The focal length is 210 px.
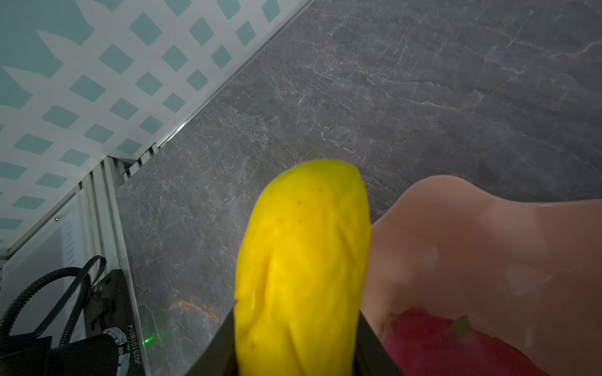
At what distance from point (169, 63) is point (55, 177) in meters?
0.280

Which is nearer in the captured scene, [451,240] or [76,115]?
[451,240]

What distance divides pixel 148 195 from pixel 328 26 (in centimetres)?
35.9

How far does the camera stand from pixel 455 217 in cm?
14.7

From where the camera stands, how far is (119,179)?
1.269 ft

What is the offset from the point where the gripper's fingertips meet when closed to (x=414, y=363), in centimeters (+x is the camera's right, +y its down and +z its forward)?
(6.5, 4.3, 2.0)

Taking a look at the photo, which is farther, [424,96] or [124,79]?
[124,79]

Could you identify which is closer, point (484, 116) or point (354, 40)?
point (484, 116)

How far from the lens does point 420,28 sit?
0.249 meters

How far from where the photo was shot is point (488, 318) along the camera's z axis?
154 millimetres

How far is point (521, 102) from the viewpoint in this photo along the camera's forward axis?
0.193 meters

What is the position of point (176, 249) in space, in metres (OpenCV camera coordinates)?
(-0.160, 0.087, 0.282)

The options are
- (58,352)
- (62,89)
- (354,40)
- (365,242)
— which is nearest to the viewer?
(365,242)

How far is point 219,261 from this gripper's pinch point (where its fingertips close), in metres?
0.188

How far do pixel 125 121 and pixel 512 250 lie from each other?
0.525 metres

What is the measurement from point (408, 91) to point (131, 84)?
408 millimetres

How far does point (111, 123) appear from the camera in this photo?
1.198 feet

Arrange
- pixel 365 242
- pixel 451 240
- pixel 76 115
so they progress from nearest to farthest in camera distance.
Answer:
pixel 365 242, pixel 451 240, pixel 76 115

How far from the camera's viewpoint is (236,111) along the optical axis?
1.032ft

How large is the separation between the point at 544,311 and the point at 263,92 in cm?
33.7

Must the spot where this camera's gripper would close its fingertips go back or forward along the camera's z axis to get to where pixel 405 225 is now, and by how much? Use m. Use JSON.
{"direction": "forward", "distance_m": 0.059}

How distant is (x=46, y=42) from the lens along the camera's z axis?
26.2cm

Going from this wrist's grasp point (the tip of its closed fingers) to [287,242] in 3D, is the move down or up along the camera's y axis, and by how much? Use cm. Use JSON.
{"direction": "up", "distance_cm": 3.5}

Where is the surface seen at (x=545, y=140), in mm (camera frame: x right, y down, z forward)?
(212, -31, 179)

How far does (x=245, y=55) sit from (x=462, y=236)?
43.0 cm

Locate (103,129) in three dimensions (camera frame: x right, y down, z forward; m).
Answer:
(-0.331, -0.080, 0.363)

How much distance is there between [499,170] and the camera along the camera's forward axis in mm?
184
